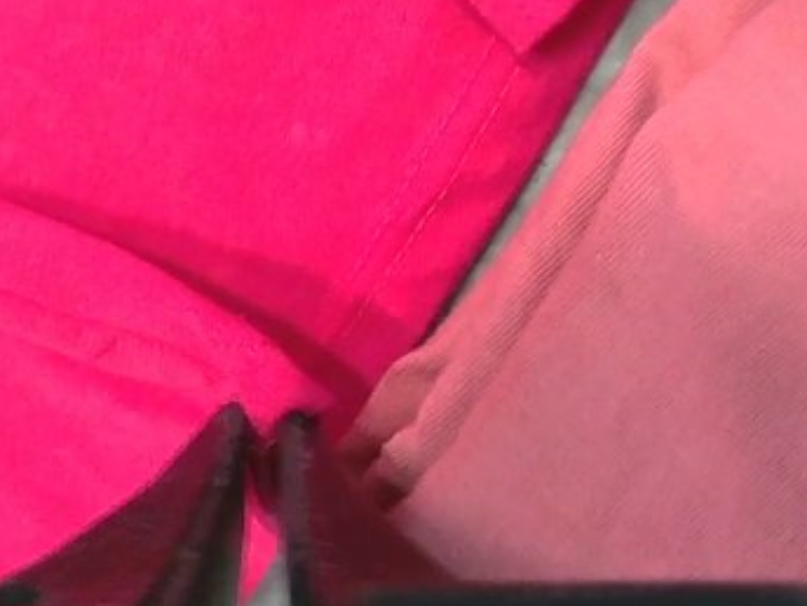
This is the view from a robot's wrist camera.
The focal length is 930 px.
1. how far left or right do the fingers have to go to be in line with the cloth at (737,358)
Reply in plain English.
Taken left-right from the claw, the cloth at (737,358) is located 0.060m right.
